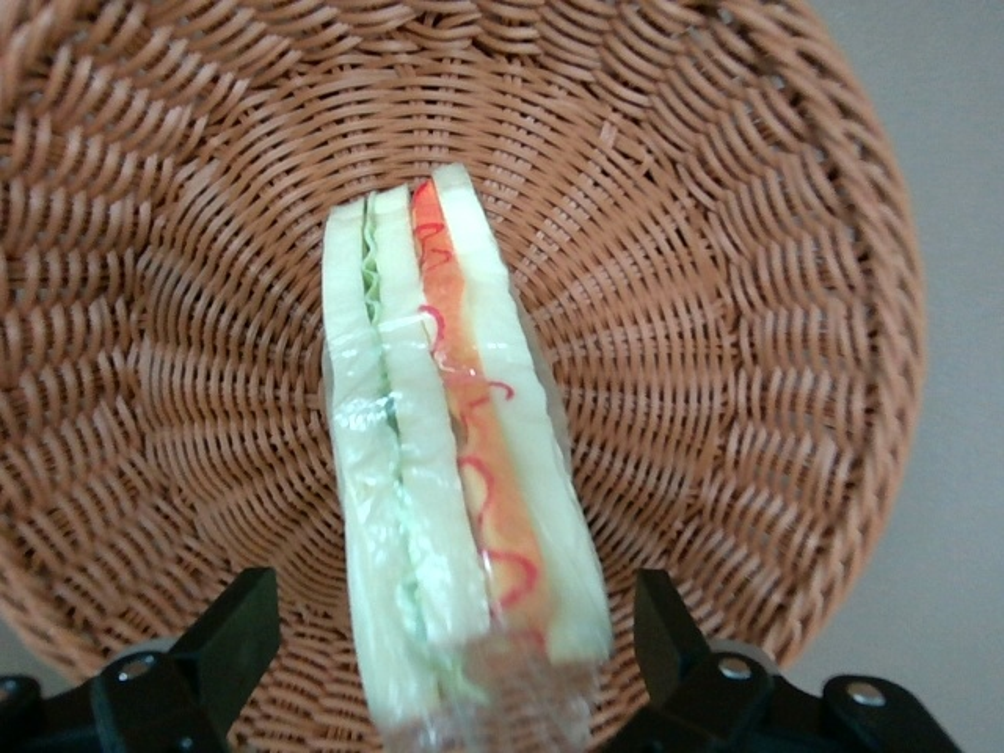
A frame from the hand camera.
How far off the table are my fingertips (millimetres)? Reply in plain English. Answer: I'd estimate 75 mm.
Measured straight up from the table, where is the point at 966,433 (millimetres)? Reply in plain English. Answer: It's 0 mm up.
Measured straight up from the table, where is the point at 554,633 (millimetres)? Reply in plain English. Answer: Its height is 123 mm.
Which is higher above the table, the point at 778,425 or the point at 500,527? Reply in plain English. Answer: It's the point at 500,527.
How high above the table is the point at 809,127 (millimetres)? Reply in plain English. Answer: Its height is 46 mm.
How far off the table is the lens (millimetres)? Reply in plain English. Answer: It's 224 mm up.
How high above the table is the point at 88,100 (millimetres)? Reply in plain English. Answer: It's 39 mm up.
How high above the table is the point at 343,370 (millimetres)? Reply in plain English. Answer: It's 84 mm up.
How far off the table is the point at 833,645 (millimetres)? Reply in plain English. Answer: Its height is 0 mm.
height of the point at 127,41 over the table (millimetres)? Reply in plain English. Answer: Its height is 40 mm.
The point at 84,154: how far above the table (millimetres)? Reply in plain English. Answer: Its height is 34 mm.
